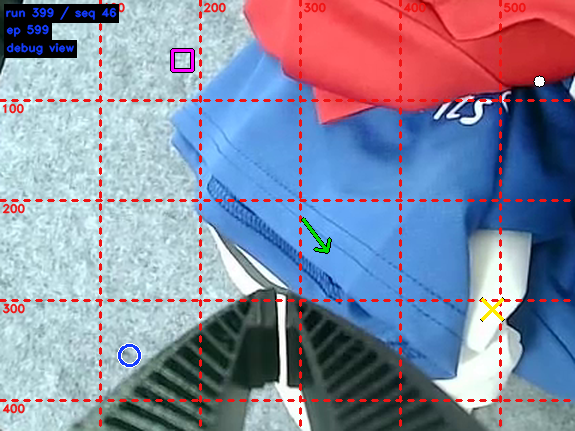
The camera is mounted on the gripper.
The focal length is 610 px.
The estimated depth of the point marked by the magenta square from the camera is 35 centimetres.
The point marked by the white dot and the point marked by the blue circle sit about 26 centimetres from each other.
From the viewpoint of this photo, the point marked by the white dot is 22 centimetres away.
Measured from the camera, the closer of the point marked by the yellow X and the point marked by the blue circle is the point marked by the yellow X.
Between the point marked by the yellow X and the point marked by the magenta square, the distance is 23 centimetres.
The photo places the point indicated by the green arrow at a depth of 23 centimetres.
